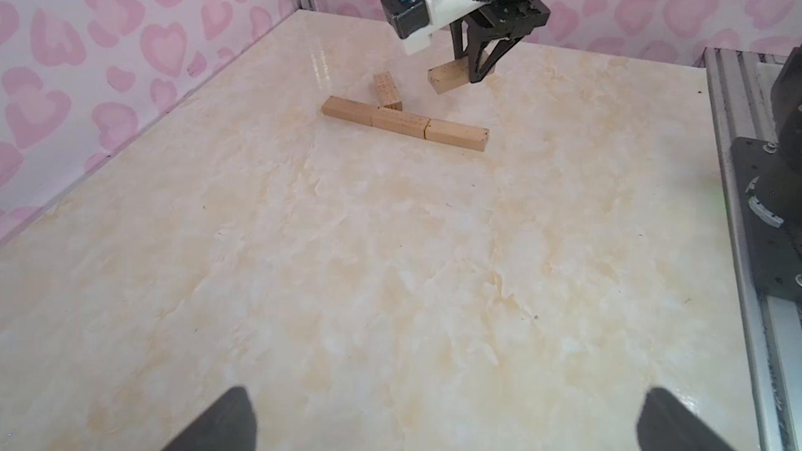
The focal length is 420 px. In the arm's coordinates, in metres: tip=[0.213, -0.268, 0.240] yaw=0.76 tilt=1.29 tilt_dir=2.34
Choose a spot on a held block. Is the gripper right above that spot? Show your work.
Held block: pixel (446, 77)
Going straight down, the gripper lands: below the picture
Error right in the picture: about -0.005 m
Error up in the picture: about 0.374 m
Picture right, in the arm's axes = (cos(yaw), sin(yaw)) = (cos(0.76), sin(0.76)) = (0.725, 0.689)
Picture up, in the arm's axes = (-sin(yaw), cos(yaw)) = (-0.689, 0.725)
Move = error right * picture right + error up * picture up = -0.005 * (0.725, 0.689) + 0.374 * (-0.689, 0.725) = (-0.261, 0.268) m
Goal = tip + move = (0.213, -0.268) + (-0.261, 0.268) = (-0.048, 0.000) m
Length of the move = sqrt((-0.261)^2 + 0.268^2) = 0.374 m
Lined up (within 0.02 m)? 0.374 >= 0.02, so no
